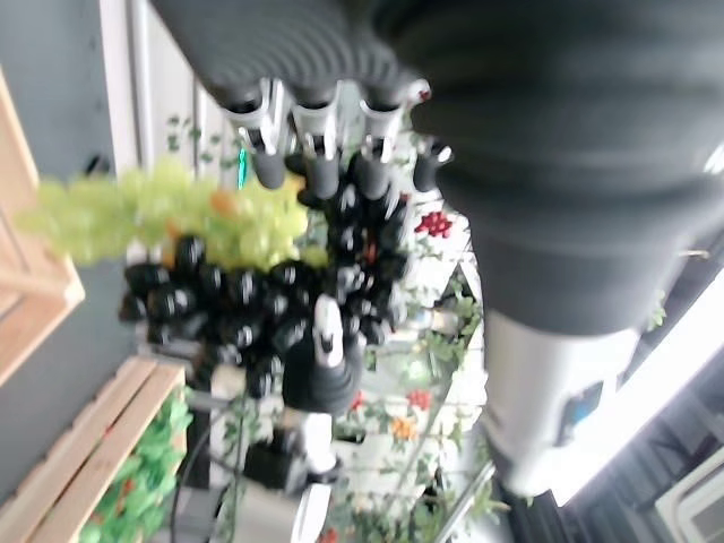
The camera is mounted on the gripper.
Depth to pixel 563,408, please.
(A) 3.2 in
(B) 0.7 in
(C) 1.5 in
(A) 3.2 in
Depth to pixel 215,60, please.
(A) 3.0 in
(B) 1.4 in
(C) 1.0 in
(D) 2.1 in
(A) 3.0 in
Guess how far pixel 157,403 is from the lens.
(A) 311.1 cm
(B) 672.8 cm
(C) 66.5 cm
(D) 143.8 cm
(C) 66.5 cm
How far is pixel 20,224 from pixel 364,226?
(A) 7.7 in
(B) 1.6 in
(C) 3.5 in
(A) 7.7 in
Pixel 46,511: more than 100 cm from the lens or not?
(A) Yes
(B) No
(B) No
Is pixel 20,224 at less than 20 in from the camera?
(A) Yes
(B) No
(A) Yes
